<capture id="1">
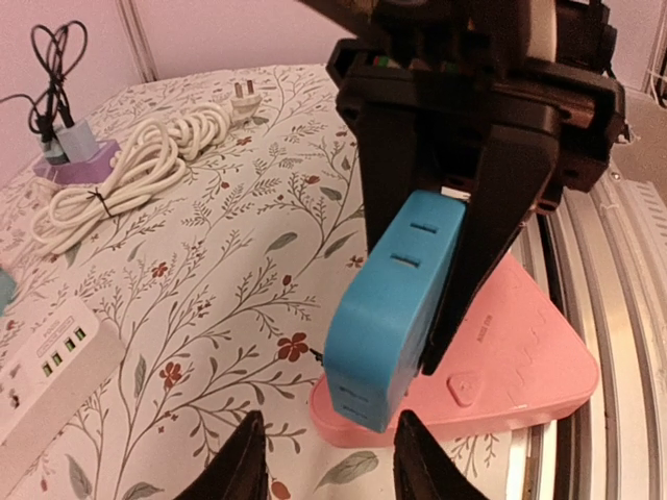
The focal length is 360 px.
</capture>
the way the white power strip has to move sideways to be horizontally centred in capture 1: right.
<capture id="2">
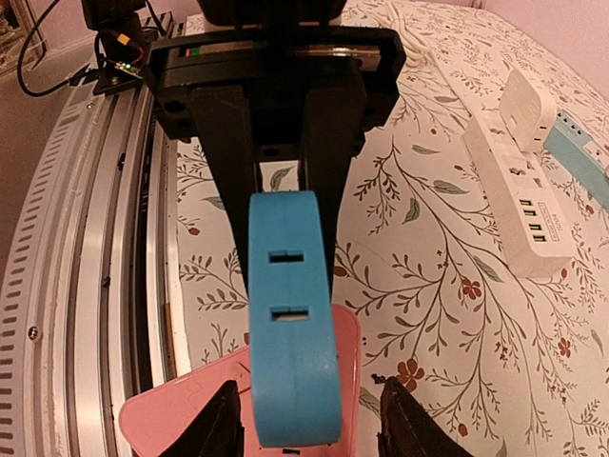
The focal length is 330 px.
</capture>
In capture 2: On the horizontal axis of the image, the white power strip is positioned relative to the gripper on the right.
